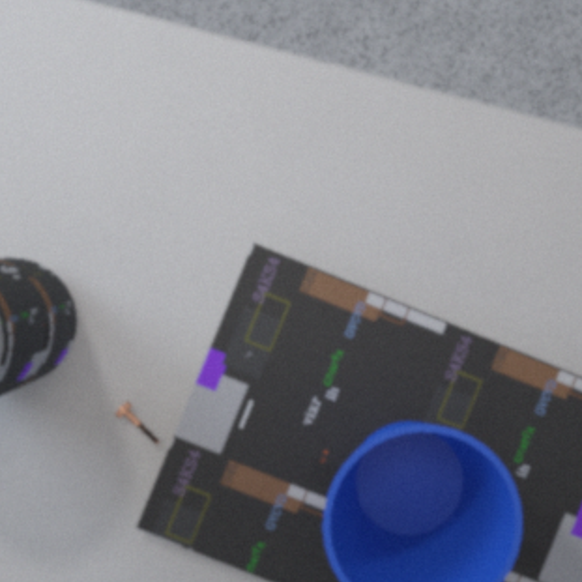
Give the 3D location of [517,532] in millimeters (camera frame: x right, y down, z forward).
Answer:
(99, 106, 420)

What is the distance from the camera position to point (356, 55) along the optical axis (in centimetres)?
118.1

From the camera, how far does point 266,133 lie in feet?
1.675

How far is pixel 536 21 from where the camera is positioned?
116.8cm

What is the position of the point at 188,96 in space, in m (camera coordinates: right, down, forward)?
(-0.054, -0.103, 0.512)

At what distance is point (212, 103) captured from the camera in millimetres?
511

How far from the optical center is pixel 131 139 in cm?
51.4

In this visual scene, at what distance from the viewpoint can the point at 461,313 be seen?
1.673 feet

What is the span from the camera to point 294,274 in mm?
500

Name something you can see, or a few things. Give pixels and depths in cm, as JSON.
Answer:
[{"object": "bolt", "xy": [135, 421], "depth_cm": 51.4}, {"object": "book", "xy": [356, 378], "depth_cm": 50.1}, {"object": "cup", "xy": [421, 523], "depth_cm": 49.9}]

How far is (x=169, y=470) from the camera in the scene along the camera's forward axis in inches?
20.00
